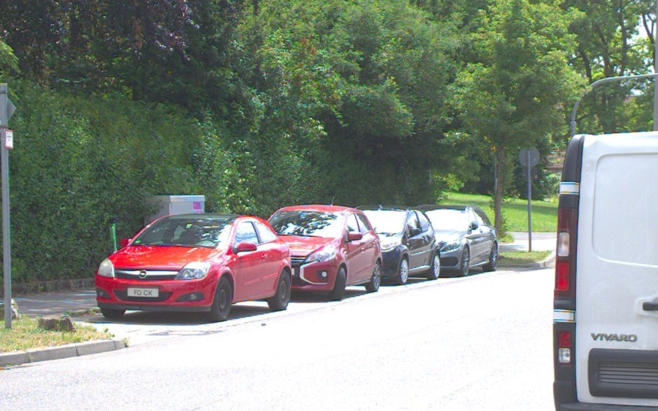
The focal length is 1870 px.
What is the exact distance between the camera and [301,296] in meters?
27.4

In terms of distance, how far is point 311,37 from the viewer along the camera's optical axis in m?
43.6

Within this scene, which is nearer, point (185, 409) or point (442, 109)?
point (185, 409)

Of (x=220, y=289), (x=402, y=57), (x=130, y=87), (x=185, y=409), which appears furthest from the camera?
(x=402, y=57)

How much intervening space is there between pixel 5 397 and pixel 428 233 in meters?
20.3

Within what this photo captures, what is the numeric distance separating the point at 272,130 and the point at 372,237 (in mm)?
8708

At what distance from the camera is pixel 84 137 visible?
30255 millimetres

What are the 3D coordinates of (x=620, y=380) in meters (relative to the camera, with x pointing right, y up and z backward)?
(1.57, -0.94, -10.09)

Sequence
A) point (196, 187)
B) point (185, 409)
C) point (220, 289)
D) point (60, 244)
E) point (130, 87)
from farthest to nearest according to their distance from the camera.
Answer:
1. point (130, 87)
2. point (196, 187)
3. point (60, 244)
4. point (220, 289)
5. point (185, 409)

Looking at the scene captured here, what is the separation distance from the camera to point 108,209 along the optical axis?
102ft

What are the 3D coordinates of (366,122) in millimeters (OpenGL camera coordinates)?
(896, 1961, -44666)

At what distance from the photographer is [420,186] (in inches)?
1930

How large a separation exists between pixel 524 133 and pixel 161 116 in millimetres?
12171

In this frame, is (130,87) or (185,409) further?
(130,87)

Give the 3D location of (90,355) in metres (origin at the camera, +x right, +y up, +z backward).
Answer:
(-2.48, -1.55, -19.41)

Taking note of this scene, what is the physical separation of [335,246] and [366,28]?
1575 cm

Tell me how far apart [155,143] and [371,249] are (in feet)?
17.1

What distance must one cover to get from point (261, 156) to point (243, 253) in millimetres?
13120

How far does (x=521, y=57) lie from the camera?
4419cm

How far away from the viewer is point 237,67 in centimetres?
3851

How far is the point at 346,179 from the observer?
1697 inches

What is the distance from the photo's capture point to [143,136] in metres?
33.5

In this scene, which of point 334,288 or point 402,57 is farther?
point 402,57
